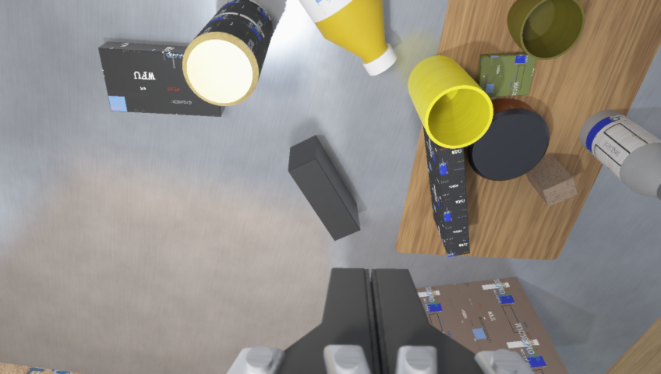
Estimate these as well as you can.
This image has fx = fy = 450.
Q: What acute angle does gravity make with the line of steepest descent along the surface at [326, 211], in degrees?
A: 90
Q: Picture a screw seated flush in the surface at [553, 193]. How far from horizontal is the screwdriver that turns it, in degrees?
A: 90
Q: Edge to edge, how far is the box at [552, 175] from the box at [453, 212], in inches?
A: 3
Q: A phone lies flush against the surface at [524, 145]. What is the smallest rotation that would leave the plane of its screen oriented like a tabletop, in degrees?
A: 0
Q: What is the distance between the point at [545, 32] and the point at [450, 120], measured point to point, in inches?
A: 5
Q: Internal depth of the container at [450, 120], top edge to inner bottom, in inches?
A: 3
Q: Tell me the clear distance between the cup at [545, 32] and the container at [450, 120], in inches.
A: 2
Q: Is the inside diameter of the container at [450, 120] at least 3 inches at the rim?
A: no
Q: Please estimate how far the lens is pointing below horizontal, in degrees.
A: 57
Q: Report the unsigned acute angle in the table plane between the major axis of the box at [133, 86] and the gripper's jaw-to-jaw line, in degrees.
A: 3
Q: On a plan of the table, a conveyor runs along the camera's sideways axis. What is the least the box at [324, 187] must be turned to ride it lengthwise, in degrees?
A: 63
